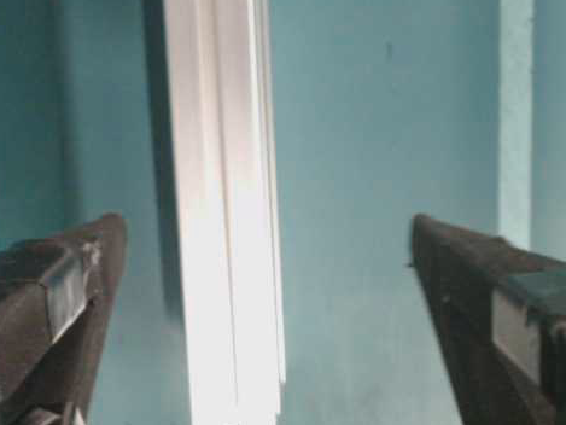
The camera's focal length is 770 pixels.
Question: Camera distance of pixel (77, 390)? A rough figure will do. Tell me briefly.
Answer: Maybe 13 centimeters.

Question: Camera distance of pixel (23, 46)? A rough figure will do. Tell me briefly.
Answer: Maybe 30 centimeters.

Question: Camera distance of pixel (350, 65)? A rough figure will do. Tell me briefly.
Answer: Maybe 29 centimeters.

Question: Camera distance of pixel (118, 28)? A rough figure will do. Tell me briefly.
Answer: Maybe 30 centimeters.

Question: Camera distance of pixel (529, 221)? A rough figure will do. Tell me briefly.
Answer: Maybe 30 centimeters.

